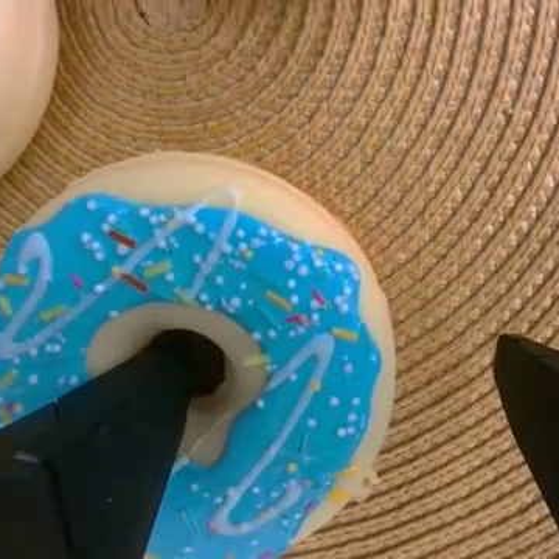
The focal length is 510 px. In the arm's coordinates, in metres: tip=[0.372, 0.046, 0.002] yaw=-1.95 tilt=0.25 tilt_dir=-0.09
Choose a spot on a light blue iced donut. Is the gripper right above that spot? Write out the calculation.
Light blue iced donut: pixel (204, 312)
Where the gripper would land: (357, 363)
Offset right in the image ≈ -0.027 m
Offset up in the image ≈ 0.015 m
Image right, in the arm's axes = (cos(yaw), sin(yaw)) = (cos(-1.95), sin(-1.95)) = (-0.370, -0.929)
Image up, in the arm's axes = (-sin(yaw), cos(yaw)) = (0.929, -0.370)
Move = offset right × image right + offset up × image up = -0.027 × (-0.370, -0.929) + 0.015 × (0.929, -0.370) = (0.024, 0.020) m
Target = tip + move = (0.372, 0.046) + (0.024, 0.020) = (0.396, 0.066) m
Length of the move = √(0.024² + 0.020²) = 0.031 m
Lined up (within 0.02 m)? 0.031 ≥ 0.02, so no
